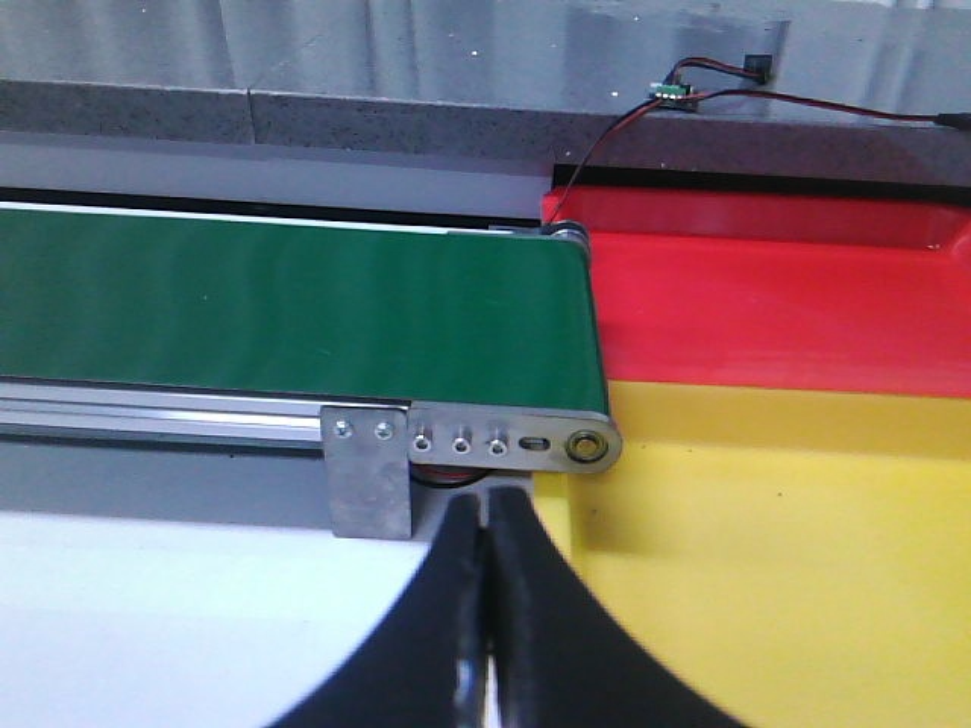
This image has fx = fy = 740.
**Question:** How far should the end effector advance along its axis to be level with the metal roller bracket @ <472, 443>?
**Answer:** 15.6 centimeters

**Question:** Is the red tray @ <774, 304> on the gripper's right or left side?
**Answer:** right

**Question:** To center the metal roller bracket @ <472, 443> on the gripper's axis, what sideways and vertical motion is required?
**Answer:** 0.5 centimeters left / 6.4 centimeters down

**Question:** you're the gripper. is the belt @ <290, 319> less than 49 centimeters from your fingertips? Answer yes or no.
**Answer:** yes

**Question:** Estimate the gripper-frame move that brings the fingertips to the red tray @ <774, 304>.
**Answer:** 18.9 centimeters right / 7.2 centimeters down / 36.3 centimeters forward

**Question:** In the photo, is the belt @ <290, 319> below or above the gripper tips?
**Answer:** above

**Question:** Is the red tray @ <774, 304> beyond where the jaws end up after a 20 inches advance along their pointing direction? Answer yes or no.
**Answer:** no

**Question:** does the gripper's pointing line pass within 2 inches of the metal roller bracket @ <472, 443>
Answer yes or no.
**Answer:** no

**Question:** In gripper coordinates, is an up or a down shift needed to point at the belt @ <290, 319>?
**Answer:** down

